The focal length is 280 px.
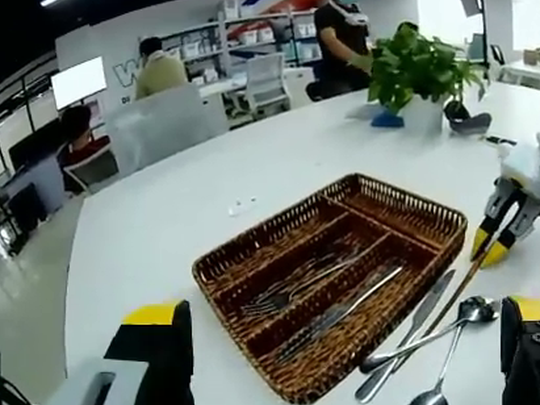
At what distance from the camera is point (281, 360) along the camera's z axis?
0.291 meters

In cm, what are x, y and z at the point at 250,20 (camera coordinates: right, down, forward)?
(-54.2, -325.4, 429.0)

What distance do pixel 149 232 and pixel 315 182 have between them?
414 mm

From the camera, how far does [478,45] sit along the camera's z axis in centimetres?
140.0

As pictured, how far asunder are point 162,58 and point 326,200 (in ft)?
6.508

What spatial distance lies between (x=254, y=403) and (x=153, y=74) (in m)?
2.145

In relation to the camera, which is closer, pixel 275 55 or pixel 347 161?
pixel 347 161

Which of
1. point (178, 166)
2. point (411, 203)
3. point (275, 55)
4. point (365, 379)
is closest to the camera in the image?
point (365, 379)

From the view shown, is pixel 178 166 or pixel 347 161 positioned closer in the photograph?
pixel 347 161

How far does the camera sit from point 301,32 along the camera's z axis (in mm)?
4314

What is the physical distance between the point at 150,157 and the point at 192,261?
76.8cm

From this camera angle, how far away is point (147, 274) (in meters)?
0.488

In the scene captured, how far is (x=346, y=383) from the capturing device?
0.822ft

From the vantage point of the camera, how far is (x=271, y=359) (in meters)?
0.296

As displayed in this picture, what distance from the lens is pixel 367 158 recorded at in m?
0.677

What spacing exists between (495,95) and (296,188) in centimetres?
125.8

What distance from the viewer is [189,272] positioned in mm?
470

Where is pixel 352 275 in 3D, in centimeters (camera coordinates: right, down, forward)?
(10.6, 9.8, 34.7)

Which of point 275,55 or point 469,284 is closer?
point 469,284

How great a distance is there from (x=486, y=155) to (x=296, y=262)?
1.879 feet

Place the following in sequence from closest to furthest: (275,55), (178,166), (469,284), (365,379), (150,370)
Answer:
1. (150,370)
2. (365,379)
3. (469,284)
4. (178,166)
5. (275,55)

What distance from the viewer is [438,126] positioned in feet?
2.392

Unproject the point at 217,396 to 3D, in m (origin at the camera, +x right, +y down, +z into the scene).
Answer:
(-0.077, 0.227, 0.269)
